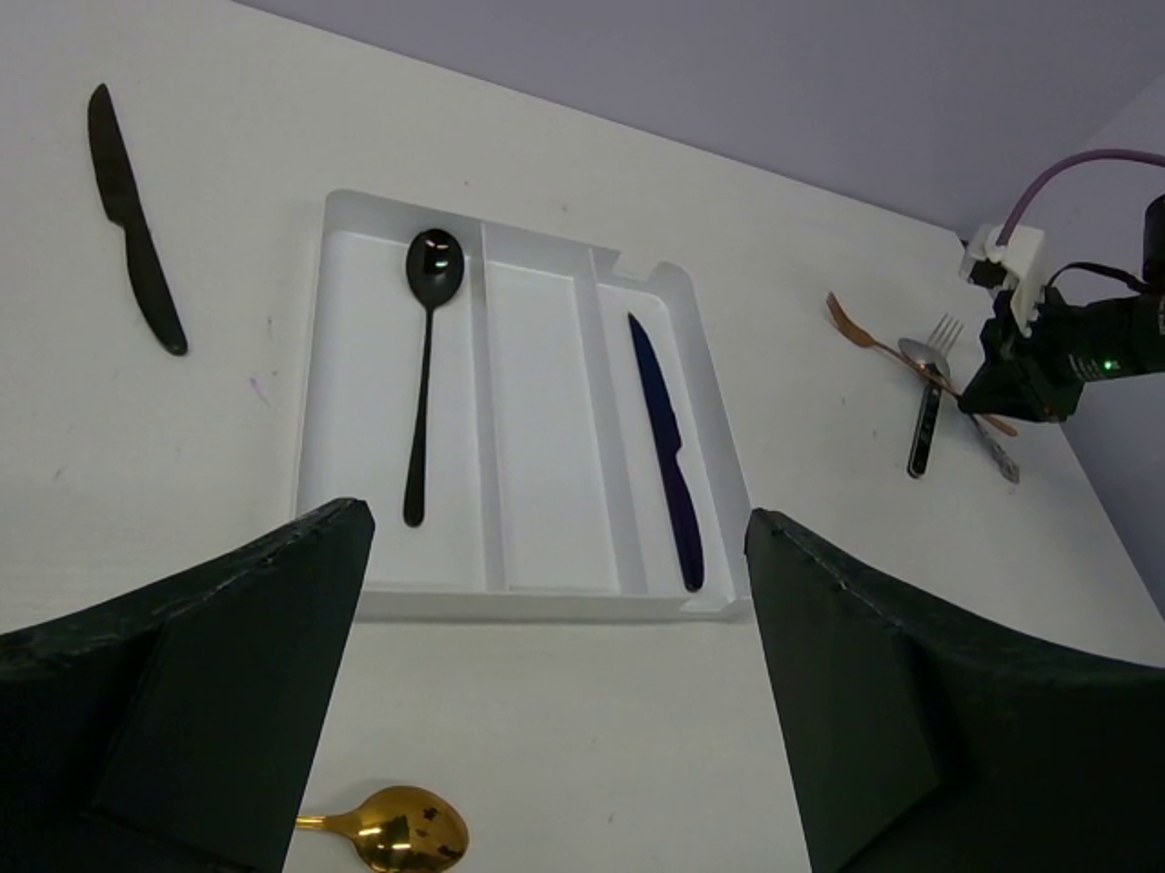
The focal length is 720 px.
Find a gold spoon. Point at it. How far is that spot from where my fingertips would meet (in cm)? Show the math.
Where the fingertips would meet: pixel (553, 523), depth ≈ 14.9 cm
Gold spoon: pixel (403, 828), depth ≈ 30.2 cm
Forward = object depth - fingertip depth = 30.2 - 14.9 = 15.3 cm
Right of the fingertips ≈ -7.0 cm
Down from the fingertips ≈ 14.8 cm
Straight-line distance = √(forward² + right² + down²) = √(15.3² + (-7.0)² + 14.8²) = 22.4 cm
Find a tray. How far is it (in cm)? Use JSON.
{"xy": [548, 526], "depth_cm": 41.4}
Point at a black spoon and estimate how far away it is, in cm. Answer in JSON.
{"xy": [434, 262], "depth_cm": 45.3}
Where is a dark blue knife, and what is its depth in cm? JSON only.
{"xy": [665, 428], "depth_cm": 48.9}
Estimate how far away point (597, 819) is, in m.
0.343
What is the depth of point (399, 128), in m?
0.547
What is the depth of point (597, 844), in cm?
33.7
